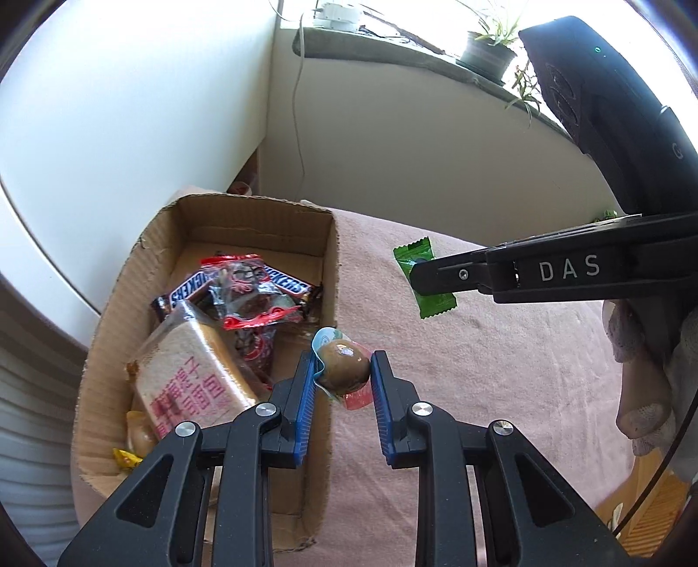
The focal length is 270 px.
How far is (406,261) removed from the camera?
12.8 centimetres

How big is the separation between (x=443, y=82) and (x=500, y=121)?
17.7cm

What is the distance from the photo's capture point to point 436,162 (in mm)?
611

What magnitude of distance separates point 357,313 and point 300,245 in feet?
0.27

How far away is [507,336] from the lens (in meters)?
0.23

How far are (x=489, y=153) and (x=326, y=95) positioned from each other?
0.44 metres

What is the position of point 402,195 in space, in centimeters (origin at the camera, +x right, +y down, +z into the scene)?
(16.4, -26.3, 70.5)

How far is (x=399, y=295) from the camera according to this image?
233 mm

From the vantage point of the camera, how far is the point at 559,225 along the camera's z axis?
691 millimetres

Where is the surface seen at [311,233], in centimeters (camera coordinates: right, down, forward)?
(-2.9, -4.9, 23.2)

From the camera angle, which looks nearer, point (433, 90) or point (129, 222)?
point (129, 222)

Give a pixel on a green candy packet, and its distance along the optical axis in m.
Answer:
(419,257), 0.125 m

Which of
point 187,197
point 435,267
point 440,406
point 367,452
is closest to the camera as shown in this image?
point 435,267

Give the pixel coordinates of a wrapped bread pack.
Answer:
(188, 375)

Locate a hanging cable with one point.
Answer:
[294,108]

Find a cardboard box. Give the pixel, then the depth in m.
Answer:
(210, 210), 0.215 m

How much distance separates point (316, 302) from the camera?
0.668 ft

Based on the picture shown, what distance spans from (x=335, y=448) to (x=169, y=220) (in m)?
0.24

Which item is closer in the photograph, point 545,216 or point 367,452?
point 367,452

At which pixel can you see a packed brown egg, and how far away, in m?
(345, 367), 0.100 m

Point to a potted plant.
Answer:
[489, 48]

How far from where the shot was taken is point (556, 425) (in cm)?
18.0

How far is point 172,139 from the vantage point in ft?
0.83
